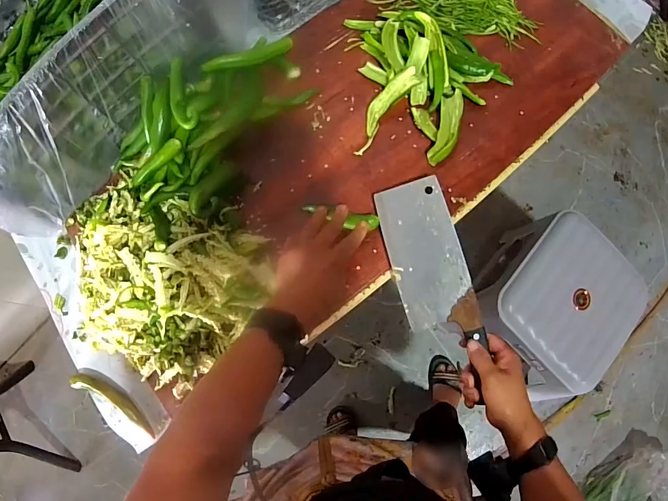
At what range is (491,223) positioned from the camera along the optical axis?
121.2 centimetres

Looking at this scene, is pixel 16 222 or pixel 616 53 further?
pixel 616 53

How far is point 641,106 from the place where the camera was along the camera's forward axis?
1285mm

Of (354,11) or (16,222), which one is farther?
(354,11)

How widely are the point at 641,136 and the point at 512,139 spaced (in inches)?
49.10

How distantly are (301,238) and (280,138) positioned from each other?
16.9 centimetres

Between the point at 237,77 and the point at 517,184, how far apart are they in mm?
1002

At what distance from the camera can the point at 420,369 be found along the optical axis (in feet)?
3.899

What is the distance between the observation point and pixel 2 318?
48.10 inches

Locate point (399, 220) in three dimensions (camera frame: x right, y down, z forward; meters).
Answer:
(0.082, -0.037, 0.515)

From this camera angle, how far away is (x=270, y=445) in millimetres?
1137

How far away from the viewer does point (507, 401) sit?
0.394 meters

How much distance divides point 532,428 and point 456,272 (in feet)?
0.673

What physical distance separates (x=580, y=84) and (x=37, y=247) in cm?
97.0

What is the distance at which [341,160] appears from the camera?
55.6 centimetres

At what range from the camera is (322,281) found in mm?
463

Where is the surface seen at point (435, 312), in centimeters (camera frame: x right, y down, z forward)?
(12.2, 7.3, 48.2)

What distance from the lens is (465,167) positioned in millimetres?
539

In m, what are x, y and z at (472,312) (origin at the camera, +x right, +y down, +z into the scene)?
(0.165, 0.071, 0.467)

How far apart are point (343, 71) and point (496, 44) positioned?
0.259 metres
